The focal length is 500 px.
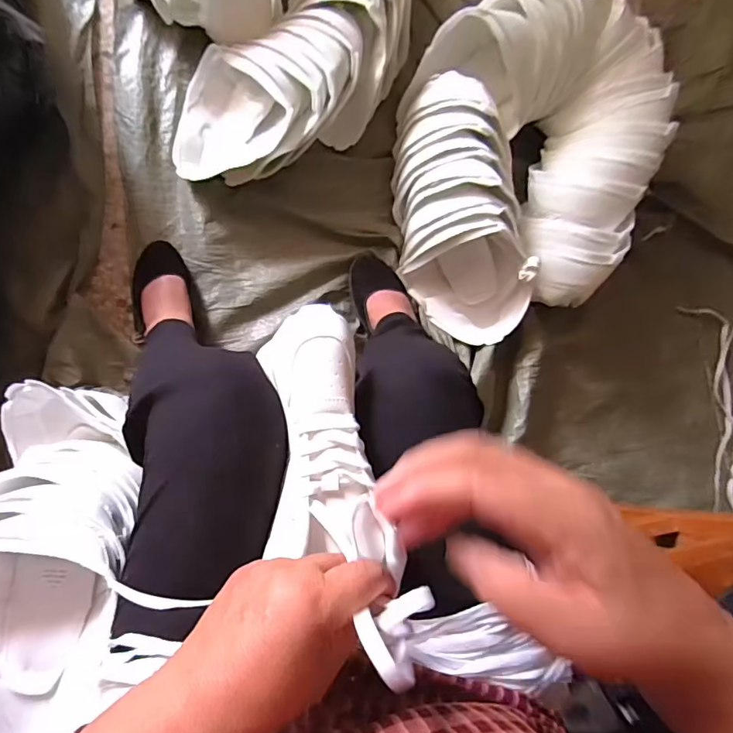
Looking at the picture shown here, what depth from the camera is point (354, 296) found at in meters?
0.870

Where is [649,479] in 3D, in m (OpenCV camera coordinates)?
(0.528, 0.228, 1.002)

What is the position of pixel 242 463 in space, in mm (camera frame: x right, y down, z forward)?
(-86, 68, 324)

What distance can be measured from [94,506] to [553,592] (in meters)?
0.412

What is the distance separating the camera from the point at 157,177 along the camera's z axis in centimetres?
86.0

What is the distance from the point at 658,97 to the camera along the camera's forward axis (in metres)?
0.893

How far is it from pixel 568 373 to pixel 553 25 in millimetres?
527

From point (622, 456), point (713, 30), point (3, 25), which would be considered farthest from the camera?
point (713, 30)

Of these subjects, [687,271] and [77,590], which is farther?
[687,271]

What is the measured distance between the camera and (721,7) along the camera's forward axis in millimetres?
1211

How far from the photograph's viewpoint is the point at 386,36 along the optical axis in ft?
2.783

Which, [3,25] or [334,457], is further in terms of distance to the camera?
[3,25]

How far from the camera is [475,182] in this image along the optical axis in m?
0.819

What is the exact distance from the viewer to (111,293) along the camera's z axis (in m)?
0.798

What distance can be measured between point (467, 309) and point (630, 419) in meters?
0.390

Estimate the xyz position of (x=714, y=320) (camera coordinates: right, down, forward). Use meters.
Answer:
(0.650, -0.069, 1.068)

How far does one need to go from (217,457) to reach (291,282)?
570mm

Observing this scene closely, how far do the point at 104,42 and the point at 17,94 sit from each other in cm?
28.4

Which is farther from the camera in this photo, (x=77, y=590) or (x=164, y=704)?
(x=77, y=590)

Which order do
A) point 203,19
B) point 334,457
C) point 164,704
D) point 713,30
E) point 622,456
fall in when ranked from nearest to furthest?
point 164,704, point 334,457, point 203,19, point 622,456, point 713,30

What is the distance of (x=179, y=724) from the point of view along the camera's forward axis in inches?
7.86

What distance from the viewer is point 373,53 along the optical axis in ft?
2.893

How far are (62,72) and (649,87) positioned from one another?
93.3cm
